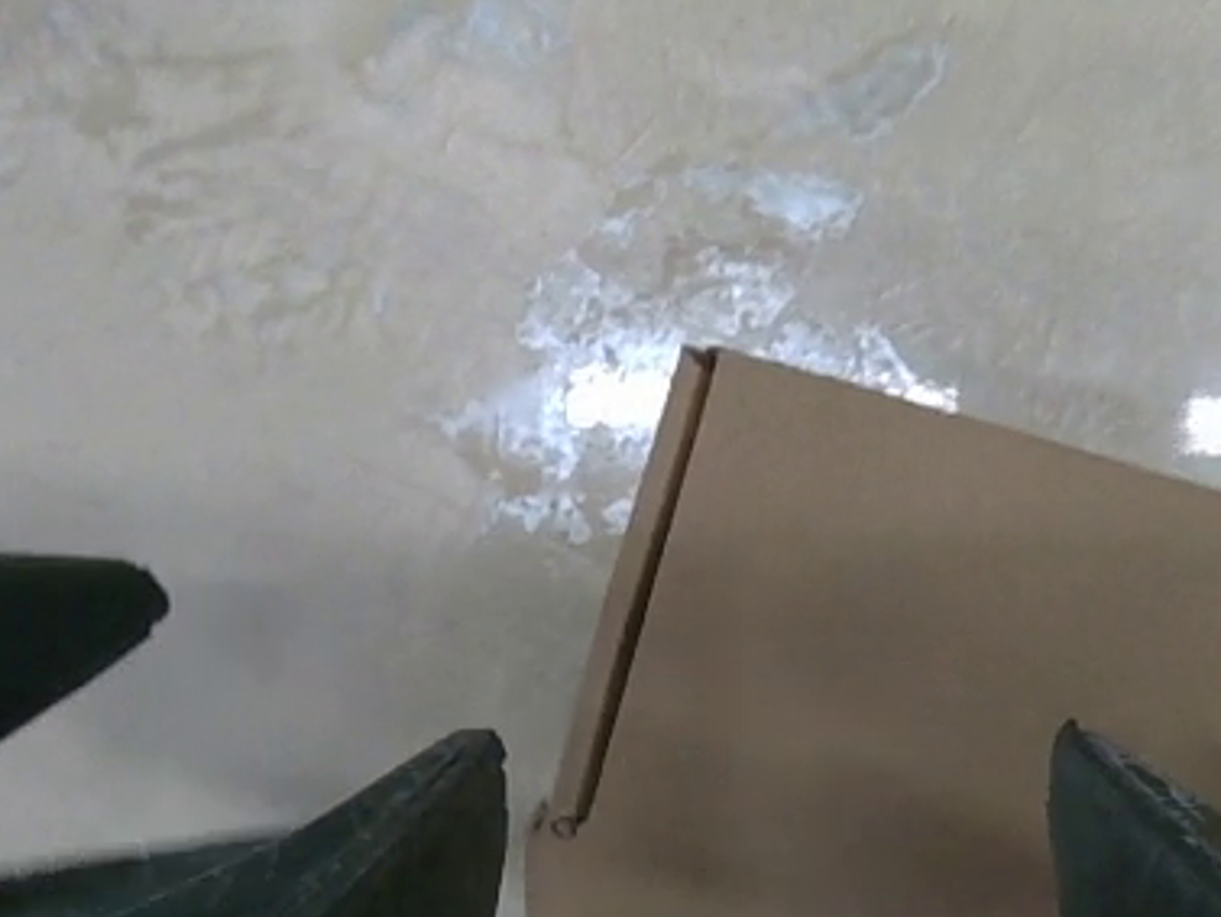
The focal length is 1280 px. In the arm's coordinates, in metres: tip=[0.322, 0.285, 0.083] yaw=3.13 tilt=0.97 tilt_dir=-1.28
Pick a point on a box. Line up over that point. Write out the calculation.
Box: at (869, 597)
Where the gripper would land: (890, 732)
Offset right in the image ≈ -0.003 m
Offset up in the image ≈ 0.020 m
Image right, in the arm's axes = (cos(yaw), sin(yaw)) = (cos(3.13), sin(3.13)) = (-1.000, 0.012)
Image up, in the arm's axes = (-sin(yaw), cos(yaw)) = (-0.012, -1.000)
Move = offset right * image right + offset up * image up = -0.003 * (-1.000, 0.012) + 0.020 * (-0.012, -1.000) = (0.003, -0.020) m
New position = tip + move = (0.322, 0.285) + (0.003, -0.020) = (0.325, 0.265) m
Distance to move = sqrt(0.003^2 + (-0.020)^2) = 0.02022 m
Lined up already (within 0.02 m)? 0.02022 >= 0.02, so no
